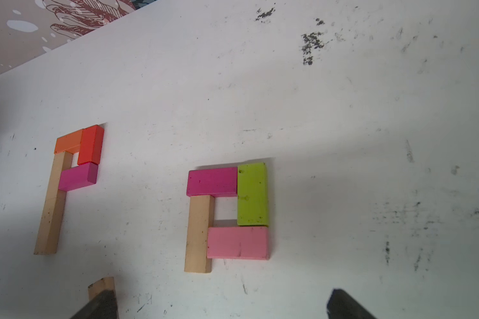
Q1. The long tan stem at (54,208), left or right of the fingertips, and how much?
A: left by 25.1 centimetres B: right by 25.1 centimetres
A1. A

Q2. Distance, please: fingertips to the short tan stem at (198,234).
A: 13.5 centimetres B: 7.6 centimetres C: 24.1 centimetres
A2. A

Q3. Fingertips to the cooker-side magenta block: how far?
A: 6.9 centimetres B: 14.8 centimetres C: 68.1 centimetres D: 31.7 centimetres
A3. D

Q4. How deep is the long tan stem at (54,208) relative to the fingertips, in the gripper's pointing direction?
A: 43.8 centimetres B: 20.3 centimetres C: 94.5 centimetres
A4. B

